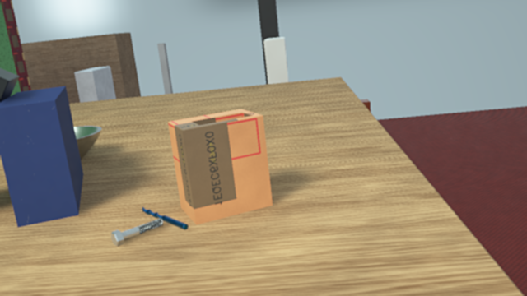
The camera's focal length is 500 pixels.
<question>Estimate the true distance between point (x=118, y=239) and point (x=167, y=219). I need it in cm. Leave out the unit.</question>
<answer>4.3</answer>
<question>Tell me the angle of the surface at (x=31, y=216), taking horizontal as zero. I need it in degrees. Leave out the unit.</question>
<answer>90</answer>
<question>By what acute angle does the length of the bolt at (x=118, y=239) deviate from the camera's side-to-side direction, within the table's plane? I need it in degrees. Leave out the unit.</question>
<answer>41</answer>
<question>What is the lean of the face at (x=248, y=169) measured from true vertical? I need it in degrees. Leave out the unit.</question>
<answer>0</answer>
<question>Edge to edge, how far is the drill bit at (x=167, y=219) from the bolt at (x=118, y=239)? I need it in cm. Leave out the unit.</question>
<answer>0.6</answer>
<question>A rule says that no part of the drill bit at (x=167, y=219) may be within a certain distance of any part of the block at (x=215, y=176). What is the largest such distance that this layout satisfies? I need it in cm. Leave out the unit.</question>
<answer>0.7</answer>
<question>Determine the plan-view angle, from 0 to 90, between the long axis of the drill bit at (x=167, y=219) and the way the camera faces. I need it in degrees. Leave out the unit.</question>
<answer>41</answer>
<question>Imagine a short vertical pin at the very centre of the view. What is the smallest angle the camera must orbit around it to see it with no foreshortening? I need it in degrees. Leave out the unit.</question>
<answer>14</answer>
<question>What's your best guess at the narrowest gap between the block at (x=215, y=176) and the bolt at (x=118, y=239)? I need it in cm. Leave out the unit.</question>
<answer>2.2</answer>
